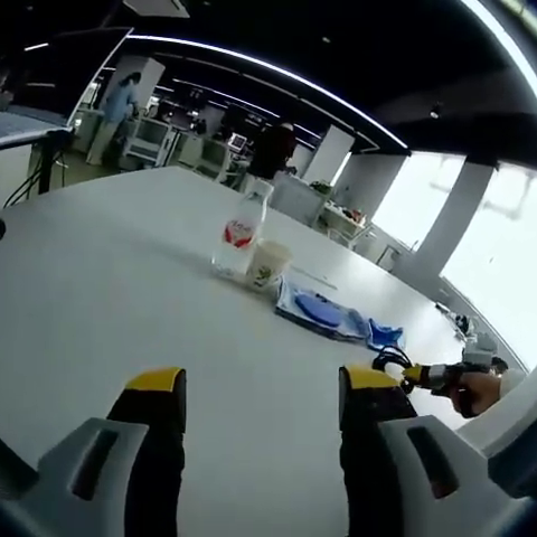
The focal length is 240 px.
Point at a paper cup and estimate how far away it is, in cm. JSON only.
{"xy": [271, 257], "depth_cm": 38.5}
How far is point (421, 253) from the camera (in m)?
2.76
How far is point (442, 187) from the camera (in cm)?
272.4
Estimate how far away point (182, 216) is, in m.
0.56
